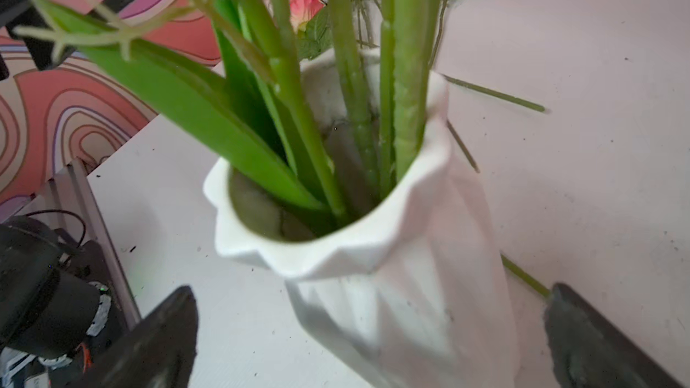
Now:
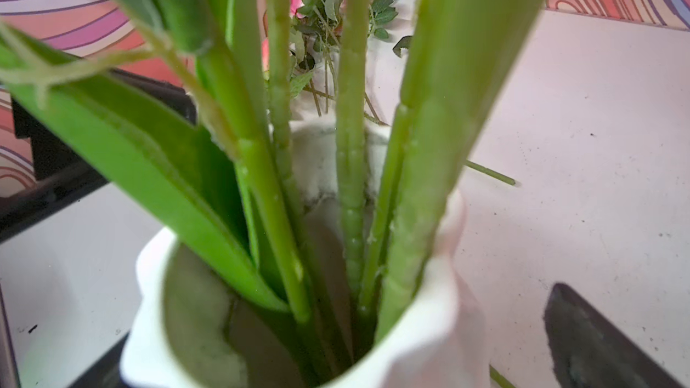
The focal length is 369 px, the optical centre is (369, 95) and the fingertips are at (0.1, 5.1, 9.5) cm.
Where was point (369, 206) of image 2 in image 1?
[375, 120]
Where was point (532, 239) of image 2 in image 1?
[559, 160]
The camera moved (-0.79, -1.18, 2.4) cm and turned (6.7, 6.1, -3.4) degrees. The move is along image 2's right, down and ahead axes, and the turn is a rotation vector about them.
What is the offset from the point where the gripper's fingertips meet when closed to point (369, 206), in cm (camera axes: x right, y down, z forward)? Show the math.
Match in image 1: (375, 120)
Lens distortion: small, but non-square pixels can throw off triangulation
Depth by eye ≈ 8.9 cm
Right of the camera ≈ 0.0 cm
Down from the camera ≈ 2.5 cm
From the fingertips = (right, down, depth) - fingertips = (0.0, 2.5, 8.9) - (0.1, 5.1, 9.5) = (-0.1, -2.6, -0.6) cm
Would closing now pinch that exact spot? no
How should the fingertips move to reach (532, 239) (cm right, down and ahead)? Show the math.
Match in image 1: (559, 160)
Lens distortion: small, but non-square pixels can throw off triangulation
Depth by eye ≈ 31.4 cm
Right of the camera ≈ 14.0 cm
Down from the camera ≈ 11.4 cm
From the fingertips = (right, down, depth) - fingertips = (14.0, 11.4, 31.4) - (0.1, 5.1, 9.5) = (13.9, 6.3, 21.9) cm
Would closing now pinch that exact spot? no
